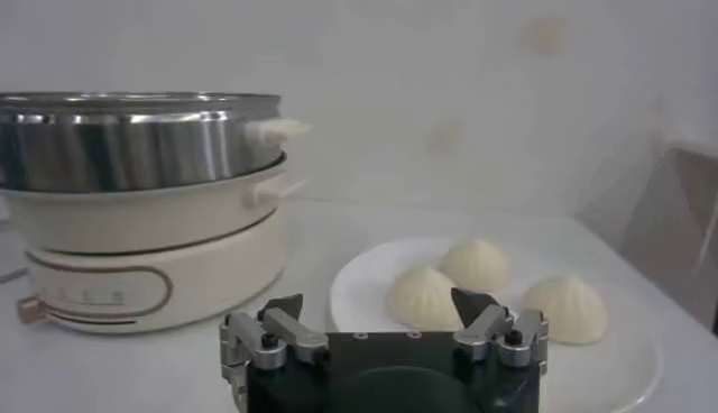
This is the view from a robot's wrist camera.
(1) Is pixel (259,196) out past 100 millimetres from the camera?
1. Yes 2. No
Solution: 1
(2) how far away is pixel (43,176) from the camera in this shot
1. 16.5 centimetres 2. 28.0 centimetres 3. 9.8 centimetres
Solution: 2
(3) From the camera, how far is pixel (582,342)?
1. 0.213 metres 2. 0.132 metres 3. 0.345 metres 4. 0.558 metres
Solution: 3
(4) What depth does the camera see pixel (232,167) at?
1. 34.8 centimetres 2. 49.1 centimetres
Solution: 1
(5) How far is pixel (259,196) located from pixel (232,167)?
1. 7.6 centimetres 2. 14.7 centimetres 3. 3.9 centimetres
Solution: 3
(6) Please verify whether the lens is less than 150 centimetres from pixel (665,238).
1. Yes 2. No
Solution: 1
